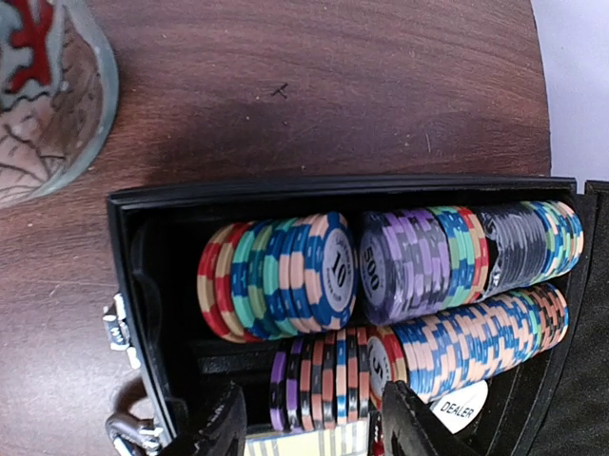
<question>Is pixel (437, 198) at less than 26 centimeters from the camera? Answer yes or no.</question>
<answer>yes</answer>
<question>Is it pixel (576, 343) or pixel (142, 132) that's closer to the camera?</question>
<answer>pixel (142, 132)</answer>
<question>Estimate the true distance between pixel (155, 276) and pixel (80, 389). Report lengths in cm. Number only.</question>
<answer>9.8</answer>
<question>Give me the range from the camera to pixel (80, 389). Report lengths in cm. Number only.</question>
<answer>11.6</answer>
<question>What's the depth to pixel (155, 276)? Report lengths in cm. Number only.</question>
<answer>8.6</answer>
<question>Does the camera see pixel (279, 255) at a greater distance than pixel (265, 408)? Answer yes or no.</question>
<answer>no</answer>
